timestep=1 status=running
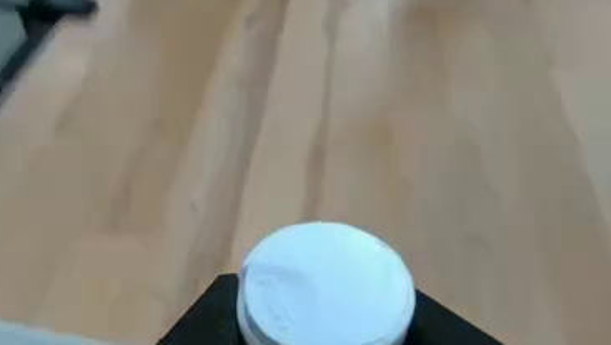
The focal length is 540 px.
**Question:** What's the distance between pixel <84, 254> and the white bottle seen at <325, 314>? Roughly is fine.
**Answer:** 0.25 m.

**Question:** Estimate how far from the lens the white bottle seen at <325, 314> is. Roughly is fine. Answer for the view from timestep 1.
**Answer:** 0.08 m.

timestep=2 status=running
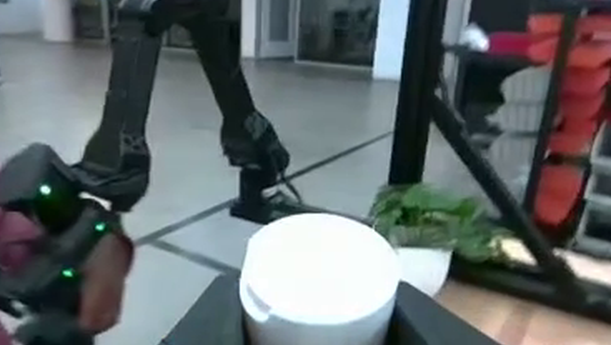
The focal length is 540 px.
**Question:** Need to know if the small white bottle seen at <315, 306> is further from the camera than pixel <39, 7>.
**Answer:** No.

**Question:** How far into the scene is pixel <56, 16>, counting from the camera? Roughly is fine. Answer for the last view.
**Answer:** 5.76 m.

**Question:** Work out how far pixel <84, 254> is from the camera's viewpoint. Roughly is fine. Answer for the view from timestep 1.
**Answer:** 0.29 m.

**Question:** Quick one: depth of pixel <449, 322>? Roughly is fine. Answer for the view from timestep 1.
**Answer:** 0.08 m.

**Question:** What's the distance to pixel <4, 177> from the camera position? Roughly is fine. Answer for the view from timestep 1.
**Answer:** 0.33 m.

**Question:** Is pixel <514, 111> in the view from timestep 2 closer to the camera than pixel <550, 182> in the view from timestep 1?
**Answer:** No.

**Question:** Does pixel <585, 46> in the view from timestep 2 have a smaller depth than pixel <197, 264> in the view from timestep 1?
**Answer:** No.

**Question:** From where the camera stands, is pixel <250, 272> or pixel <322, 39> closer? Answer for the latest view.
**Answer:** Pixel <250, 272>.

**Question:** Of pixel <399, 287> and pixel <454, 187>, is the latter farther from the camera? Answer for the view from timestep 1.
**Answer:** Yes.

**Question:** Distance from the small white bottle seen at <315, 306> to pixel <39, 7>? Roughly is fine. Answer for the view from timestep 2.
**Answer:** 6.52 m.

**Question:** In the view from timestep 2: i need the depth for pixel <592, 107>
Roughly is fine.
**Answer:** 2.51 m.

